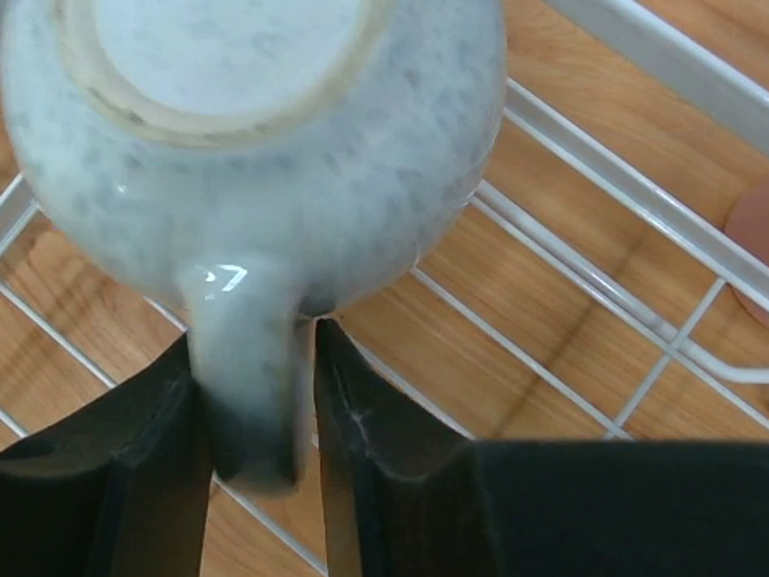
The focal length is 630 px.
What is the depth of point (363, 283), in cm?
10.7
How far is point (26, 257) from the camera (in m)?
0.231
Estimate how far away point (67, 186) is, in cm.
10.1
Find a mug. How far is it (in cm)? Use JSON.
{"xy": [254, 57], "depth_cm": 9.4}
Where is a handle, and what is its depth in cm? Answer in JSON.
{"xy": [251, 338], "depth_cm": 10.2}
